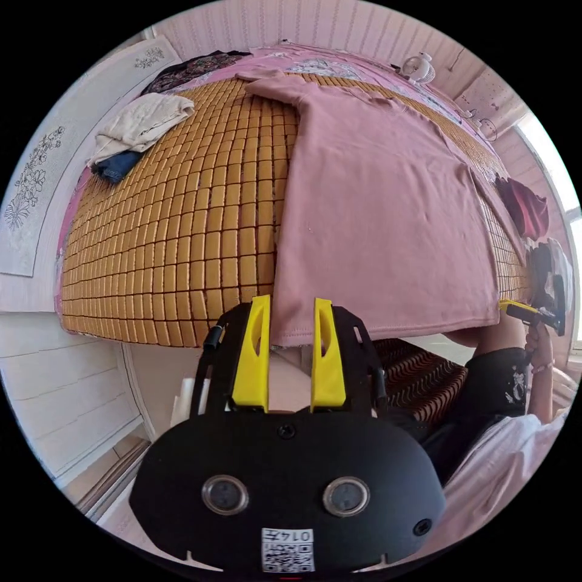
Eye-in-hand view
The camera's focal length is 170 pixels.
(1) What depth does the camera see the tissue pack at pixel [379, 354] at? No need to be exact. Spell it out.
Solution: Can't see any tissue pack
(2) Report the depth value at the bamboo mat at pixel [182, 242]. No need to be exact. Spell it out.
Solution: Twenty-one centimetres
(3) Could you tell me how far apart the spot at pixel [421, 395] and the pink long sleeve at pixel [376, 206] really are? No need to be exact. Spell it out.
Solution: Thirty-eight centimetres
